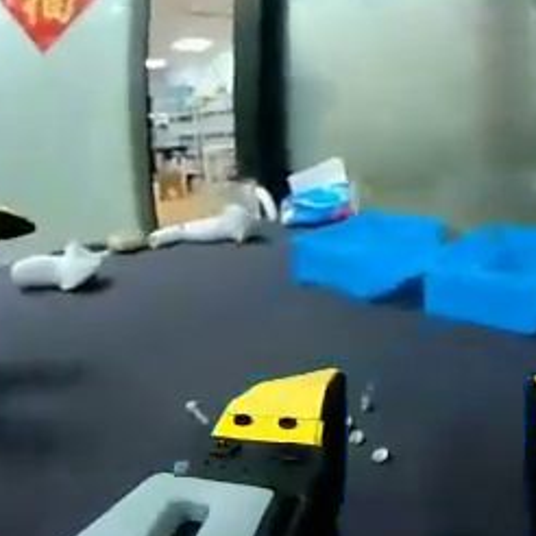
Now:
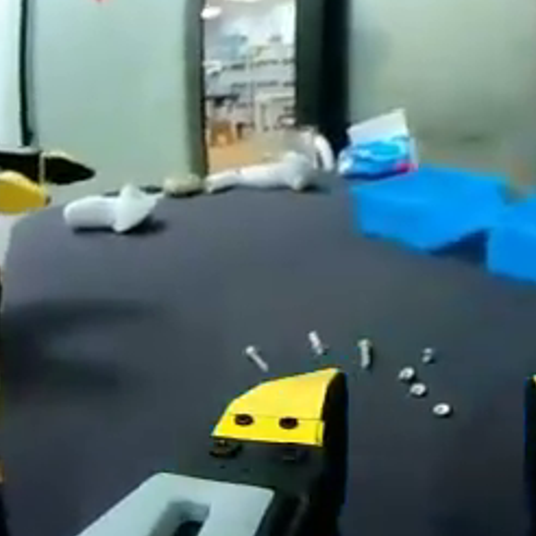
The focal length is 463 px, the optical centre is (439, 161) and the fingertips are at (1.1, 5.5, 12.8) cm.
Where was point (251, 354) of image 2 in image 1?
[192, 408]
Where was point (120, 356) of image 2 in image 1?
[71, 415]
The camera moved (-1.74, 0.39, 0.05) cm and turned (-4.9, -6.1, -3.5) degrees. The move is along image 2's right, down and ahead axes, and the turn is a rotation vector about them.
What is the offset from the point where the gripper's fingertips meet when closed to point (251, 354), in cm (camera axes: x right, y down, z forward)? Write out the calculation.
Same point in image 1: (192, 408)
Lens distortion: too large to triangulate
Depth ≈ 26.1 cm
Right of the camera ≈ -12.0 cm
Down from the camera ≈ 12.4 cm
From the fingertips = (right, down, depth) − fingertips = (-12.0, 12.4, 26.1) − (1.1, 5.5, 12.8) = (-13.1, 6.9, 13.3) cm
Would closing now pinch that exact spot? no
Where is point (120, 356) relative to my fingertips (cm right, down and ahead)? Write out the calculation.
Same point in image 1: (71, 415)
Lens distortion: too large to triangulate
Depth ≈ 23.6 cm
Right of the camera ≈ -21.4 cm
Down from the camera ≈ 13.1 cm
From the fingertips = (right, down, depth) − fingertips = (-21.4, 13.1, 23.6) − (1.1, 5.5, 12.8) = (-22.5, 7.6, 10.8) cm
Would closing now pinch that exact spot? no
